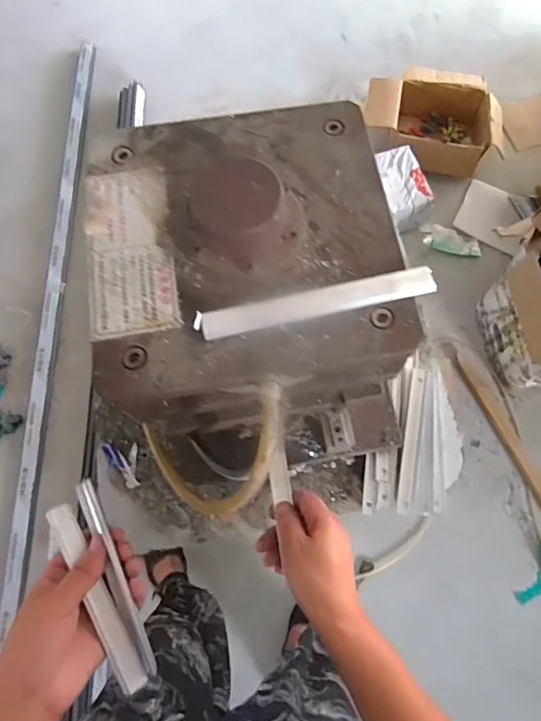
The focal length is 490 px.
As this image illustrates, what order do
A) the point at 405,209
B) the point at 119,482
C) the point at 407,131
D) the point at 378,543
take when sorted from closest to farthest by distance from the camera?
the point at 119,482, the point at 378,543, the point at 405,209, the point at 407,131

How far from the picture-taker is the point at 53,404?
1.506 meters

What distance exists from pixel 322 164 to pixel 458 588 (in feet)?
4.666

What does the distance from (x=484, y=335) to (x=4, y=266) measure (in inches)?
61.54

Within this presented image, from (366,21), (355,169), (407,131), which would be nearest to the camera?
(355,169)

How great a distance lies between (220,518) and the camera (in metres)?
0.563

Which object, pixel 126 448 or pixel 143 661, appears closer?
pixel 143 661

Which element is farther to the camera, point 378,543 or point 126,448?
point 378,543

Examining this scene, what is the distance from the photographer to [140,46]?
196.9 cm

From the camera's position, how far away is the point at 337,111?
38.9cm

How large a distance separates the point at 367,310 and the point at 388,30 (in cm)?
214.2

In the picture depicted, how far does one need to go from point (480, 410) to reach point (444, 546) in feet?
1.387

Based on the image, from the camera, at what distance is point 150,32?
1.979m

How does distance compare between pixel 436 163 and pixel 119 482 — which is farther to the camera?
pixel 436 163

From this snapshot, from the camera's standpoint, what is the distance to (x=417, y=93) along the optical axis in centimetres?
165.3

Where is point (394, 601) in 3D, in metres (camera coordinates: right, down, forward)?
(0.383, 0.724, 1.522)

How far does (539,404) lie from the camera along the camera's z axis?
1.502 metres

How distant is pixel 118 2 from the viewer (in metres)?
1.996

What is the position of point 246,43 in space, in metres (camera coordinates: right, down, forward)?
(-0.094, -1.308, 1.965)

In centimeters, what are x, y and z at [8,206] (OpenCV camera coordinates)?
(-91.2, -55.0, 177.3)

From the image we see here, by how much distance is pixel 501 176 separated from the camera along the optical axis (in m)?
1.622

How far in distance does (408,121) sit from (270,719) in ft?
5.935

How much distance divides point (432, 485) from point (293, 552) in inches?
7.79
